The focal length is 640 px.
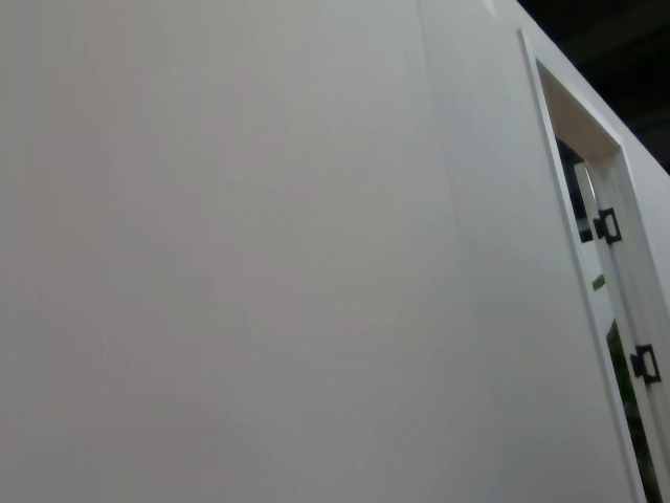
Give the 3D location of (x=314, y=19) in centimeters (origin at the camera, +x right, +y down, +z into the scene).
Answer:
(-1.6, -28.6, 78.1)

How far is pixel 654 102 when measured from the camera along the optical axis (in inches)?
206.17

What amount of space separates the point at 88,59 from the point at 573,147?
173.6cm

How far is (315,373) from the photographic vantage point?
624 millimetres

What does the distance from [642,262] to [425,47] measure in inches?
52.07

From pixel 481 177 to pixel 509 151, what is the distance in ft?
0.585

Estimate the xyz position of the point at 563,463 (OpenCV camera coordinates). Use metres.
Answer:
(0.380, 0.338, 1.038)

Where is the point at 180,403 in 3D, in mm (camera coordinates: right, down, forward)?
(-113, 115, 494)

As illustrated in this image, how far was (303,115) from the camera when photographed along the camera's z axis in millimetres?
711

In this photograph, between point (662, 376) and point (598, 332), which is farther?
point (662, 376)

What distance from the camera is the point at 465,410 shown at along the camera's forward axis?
834mm

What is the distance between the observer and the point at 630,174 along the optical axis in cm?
206.2

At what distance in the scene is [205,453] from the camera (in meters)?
0.499

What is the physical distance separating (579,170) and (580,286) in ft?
3.038

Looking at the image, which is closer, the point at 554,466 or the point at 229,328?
the point at 229,328

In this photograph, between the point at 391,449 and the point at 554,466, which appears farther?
the point at 554,466

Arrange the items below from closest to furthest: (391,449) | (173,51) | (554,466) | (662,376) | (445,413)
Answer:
(173,51), (391,449), (445,413), (554,466), (662,376)

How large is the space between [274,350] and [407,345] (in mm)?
231

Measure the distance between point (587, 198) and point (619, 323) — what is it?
41.9 cm

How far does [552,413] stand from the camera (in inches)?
41.58

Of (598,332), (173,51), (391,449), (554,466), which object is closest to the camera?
(173,51)

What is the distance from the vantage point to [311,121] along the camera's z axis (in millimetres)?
722

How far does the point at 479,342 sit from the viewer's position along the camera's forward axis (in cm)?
91.7
